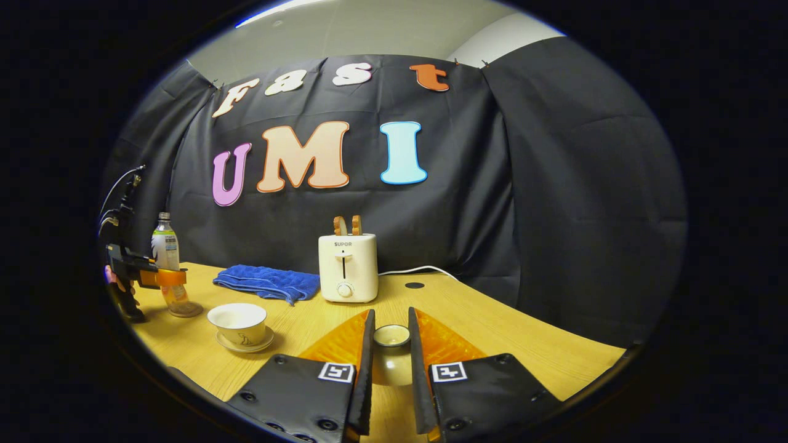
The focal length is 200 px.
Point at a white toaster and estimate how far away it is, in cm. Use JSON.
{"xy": [346, 251], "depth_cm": 42.0}
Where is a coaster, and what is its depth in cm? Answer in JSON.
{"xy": [261, 346], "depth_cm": 17.6}
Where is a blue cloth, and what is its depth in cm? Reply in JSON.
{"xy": [285, 285], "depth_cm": 45.5}
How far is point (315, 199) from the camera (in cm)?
72.5
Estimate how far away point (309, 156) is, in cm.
70.4
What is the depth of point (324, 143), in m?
0.71
